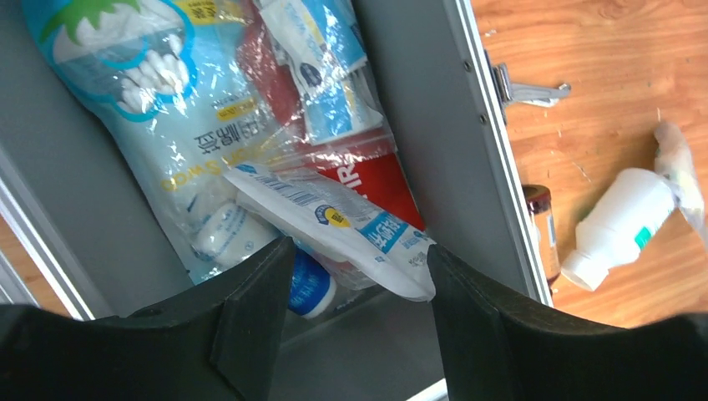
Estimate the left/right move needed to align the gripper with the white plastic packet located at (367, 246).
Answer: 4mm to the right.
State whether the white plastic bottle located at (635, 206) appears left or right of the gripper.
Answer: Right.
